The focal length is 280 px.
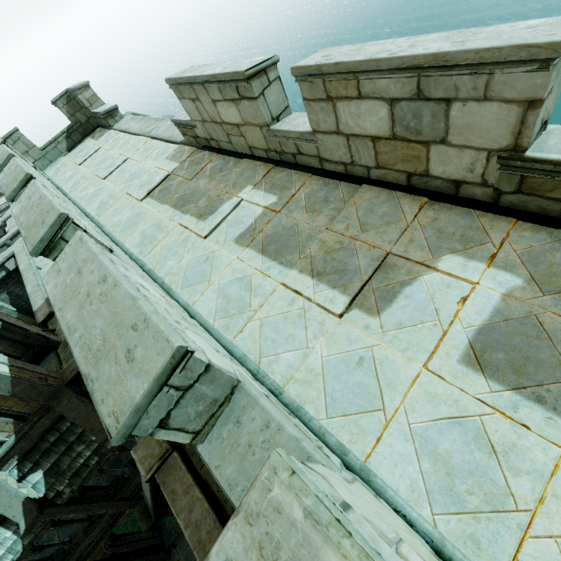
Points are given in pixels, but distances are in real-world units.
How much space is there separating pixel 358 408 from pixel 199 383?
1317mm

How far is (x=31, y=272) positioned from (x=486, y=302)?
2123 cm

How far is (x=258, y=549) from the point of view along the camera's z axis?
3.22 ft

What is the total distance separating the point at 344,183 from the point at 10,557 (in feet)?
51.3

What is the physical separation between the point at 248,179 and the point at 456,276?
11.7 ft

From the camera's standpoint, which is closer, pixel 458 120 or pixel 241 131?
pixel 458 120

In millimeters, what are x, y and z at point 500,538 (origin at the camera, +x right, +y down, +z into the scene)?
(1300, 1529, 1661)

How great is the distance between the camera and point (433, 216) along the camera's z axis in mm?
3061

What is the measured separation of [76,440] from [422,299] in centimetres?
1276

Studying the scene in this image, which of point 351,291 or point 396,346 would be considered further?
point 351,291

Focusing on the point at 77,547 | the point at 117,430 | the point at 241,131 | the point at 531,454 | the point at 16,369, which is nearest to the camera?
the point at 117,430

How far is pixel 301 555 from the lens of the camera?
913 mm

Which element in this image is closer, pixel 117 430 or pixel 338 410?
pixel 117 430

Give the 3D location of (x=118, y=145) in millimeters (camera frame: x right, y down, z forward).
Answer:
(-5036, -4190, 8734)

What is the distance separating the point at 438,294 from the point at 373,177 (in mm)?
1794

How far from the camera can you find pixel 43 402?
9.31 meters

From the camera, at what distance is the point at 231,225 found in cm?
435

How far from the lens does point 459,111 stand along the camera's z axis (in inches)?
93.9

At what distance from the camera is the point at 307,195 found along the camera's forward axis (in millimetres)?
4074

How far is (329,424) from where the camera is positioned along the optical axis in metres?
2.32

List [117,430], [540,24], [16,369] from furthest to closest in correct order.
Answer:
[16,369], [540,24], [117,430]

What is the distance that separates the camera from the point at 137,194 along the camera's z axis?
6.20 metres

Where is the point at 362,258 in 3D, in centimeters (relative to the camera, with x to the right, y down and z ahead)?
(90, -25, 309)
